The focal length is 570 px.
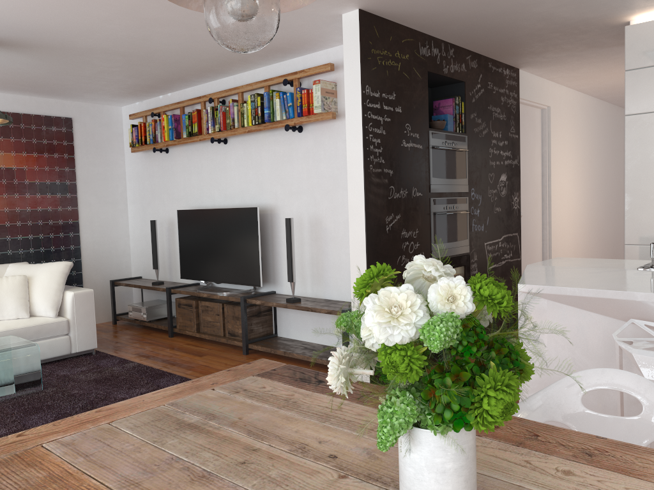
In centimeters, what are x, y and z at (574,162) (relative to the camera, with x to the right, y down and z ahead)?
(291, -97, 665)

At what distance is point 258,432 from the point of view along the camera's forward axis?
1341mm

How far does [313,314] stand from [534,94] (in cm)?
320

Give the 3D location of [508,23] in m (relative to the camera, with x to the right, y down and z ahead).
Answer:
(1.29, -1.57, 4.01)

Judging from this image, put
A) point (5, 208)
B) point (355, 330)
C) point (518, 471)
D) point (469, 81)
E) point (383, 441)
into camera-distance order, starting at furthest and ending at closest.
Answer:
point (5, 208), point (469, 81), point (518, 471), point (355, 330), point (383, 441)

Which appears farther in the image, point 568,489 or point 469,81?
point 469,81

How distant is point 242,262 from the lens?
5109 mm

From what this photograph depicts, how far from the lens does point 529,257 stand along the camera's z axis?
5949mm

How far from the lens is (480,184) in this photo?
488 cm

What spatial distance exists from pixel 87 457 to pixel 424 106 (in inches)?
139

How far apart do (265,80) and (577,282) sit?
3188 millimetres

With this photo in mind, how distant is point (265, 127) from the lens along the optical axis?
483 cm

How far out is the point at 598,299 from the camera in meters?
2.40

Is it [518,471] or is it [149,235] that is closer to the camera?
[518,471]

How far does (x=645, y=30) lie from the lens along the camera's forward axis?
152 inches

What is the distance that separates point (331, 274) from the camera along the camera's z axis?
15.3 ft

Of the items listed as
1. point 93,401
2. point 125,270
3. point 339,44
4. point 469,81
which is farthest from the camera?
point 125,270

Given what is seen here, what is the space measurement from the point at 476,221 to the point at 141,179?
12.6ft

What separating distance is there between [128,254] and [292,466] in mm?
6063

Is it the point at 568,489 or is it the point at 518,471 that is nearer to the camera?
the point at 568,489

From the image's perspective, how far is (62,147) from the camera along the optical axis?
6.15 meters

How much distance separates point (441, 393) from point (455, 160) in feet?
12.7

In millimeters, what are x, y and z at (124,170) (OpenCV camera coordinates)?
(-2401, -881, 6705)
